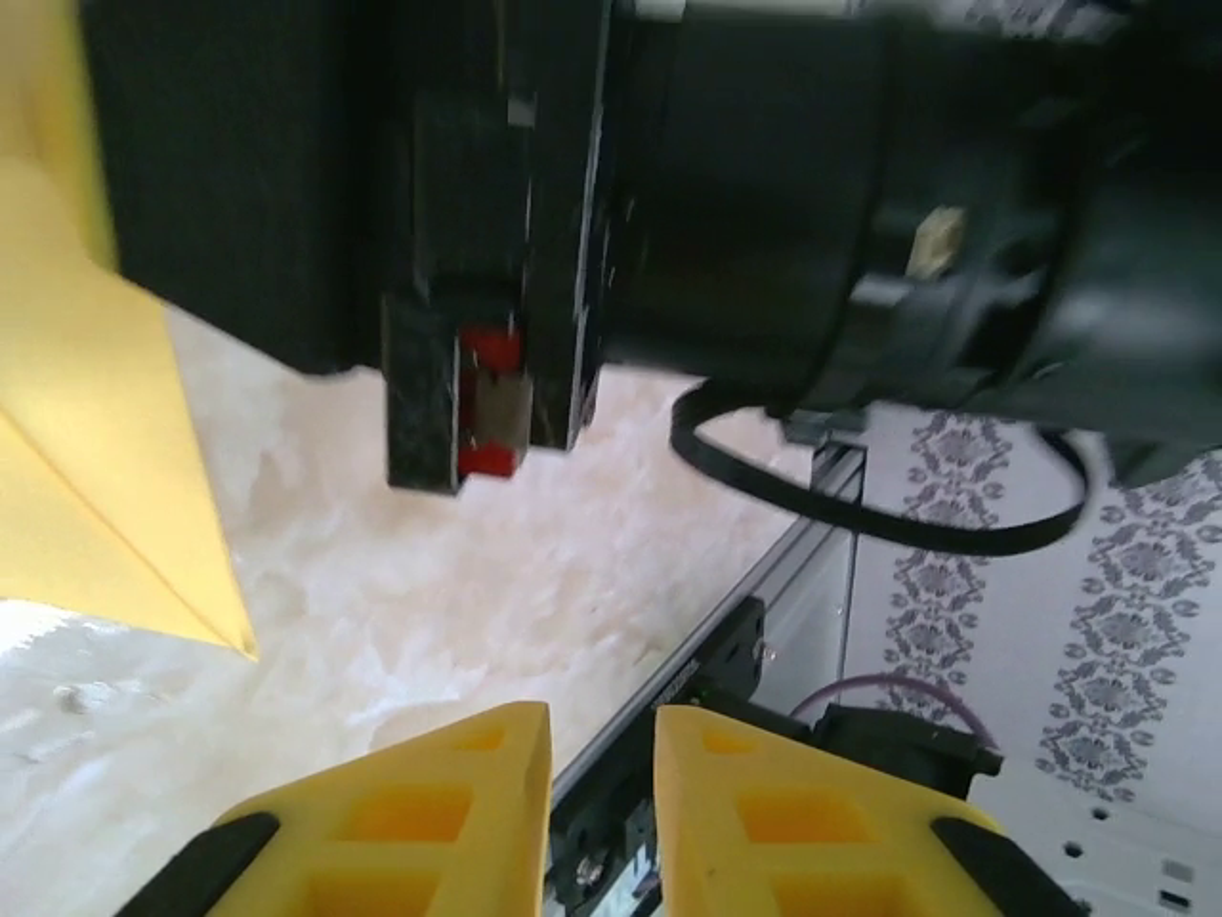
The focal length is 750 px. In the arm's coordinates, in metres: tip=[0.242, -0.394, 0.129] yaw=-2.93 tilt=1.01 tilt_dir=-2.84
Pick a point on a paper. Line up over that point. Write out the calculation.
Paper: pixel (86, 421)
Spot straight below the gripper: (132, 521)
Offset right in the picture: about -0.003 m
Offset up in the picture: about 0.022 m
Picture right, in the arm's axes = (cos(yaw), sin(yaw)) = (cos(-2.93), sin(-2.93)) = (-0.978, -0.210)
Picture up, in the arm's axes = (-sin(yaw), cos(yaw)) = (0.210, -0.978)
Move = offset right * picture right + offset up * picture up = -0.003 * (-0.978, -0.210) + 0.022 * (0.210, -0.978) = (0.008, -0.021) m
New position = tip + move = (0.242, -0.394) + (0.008, -0.021) = (0.250, -0.415) m
Distance to move = sqrt(0.008^2 + (-0.021)^2) = 0.022 m
Lined up already (within 0.02 m)? 0.022 >= 0.02, so no
